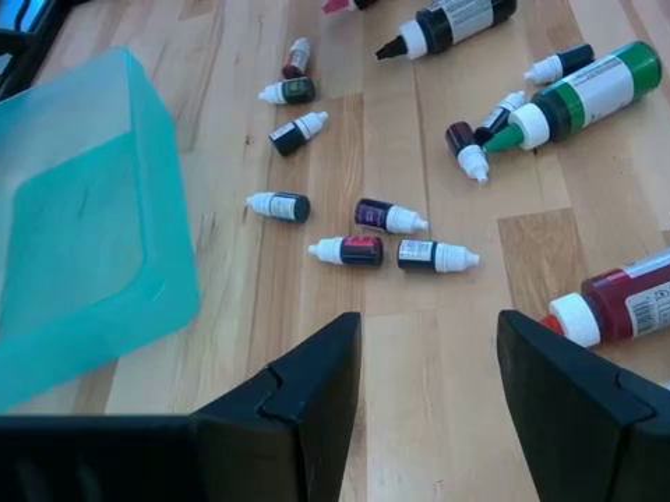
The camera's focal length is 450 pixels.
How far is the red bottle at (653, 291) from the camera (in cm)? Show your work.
Actual size ≈ 3.2 cm
Opposite edges: (642, 261), (666, 325)
Size in pixels = √((666 − 642)² + (325 − 261)²) = 68 px
Distance from the camera = focal length × actual size / size in pixels = 450 × 3.2 / 68 = 21.2 cm
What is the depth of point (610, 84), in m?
0.283
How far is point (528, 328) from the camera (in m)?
0.093
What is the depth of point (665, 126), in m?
0.293
